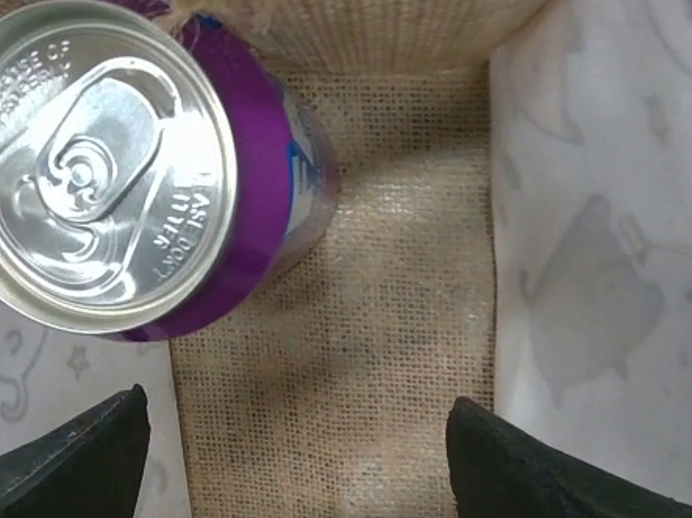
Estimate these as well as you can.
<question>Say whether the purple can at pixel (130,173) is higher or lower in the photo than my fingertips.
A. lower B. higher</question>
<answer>B</answer>
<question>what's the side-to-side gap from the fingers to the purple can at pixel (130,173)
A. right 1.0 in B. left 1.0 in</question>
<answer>B</answer>
